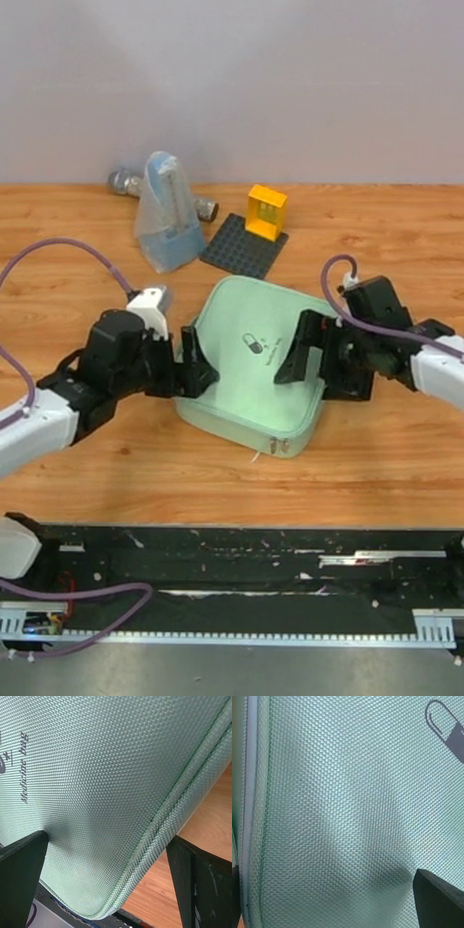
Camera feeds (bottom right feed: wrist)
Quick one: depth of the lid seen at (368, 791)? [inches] 5.7 inches
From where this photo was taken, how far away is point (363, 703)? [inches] 5.7 inches
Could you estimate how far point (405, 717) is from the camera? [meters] 0.157 meters
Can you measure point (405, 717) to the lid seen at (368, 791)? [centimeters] 4.3 centimeters
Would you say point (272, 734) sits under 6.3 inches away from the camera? yes
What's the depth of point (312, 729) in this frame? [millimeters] 132 millimeters
